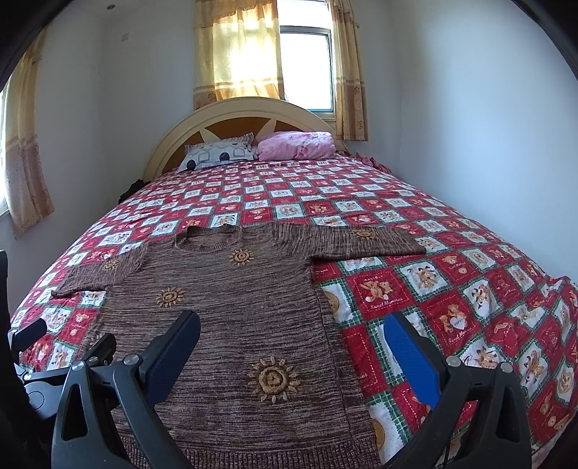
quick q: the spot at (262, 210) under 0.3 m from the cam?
no
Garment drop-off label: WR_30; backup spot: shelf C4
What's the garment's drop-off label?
WR_30
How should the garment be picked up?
Gently pinch one edge and lift slowly.
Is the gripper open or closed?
The gripper is open.
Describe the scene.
A dark brown long-sleeved garment with flower motifs is spread out on a bed with a red and white patchwork cover. Two pillows rest by a curved wooden headboard, with yellowish curtains at the window behind. Black gripper parts are visible at the bottom of the view.
